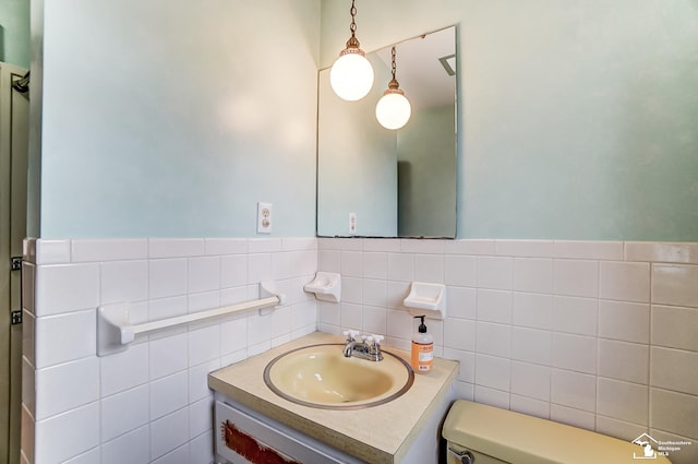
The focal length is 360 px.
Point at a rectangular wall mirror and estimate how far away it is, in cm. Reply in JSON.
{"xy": [392, 157], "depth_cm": 141.2}
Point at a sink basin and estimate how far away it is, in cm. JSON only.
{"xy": [337, 378], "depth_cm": 125.7}
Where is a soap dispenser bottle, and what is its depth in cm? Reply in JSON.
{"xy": [422, 348], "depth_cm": 111.3}
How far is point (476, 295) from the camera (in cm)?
118.2
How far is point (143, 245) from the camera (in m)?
0.975
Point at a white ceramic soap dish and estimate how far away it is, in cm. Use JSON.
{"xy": [426, 299], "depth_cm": 123.3}
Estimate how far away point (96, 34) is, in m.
0.901
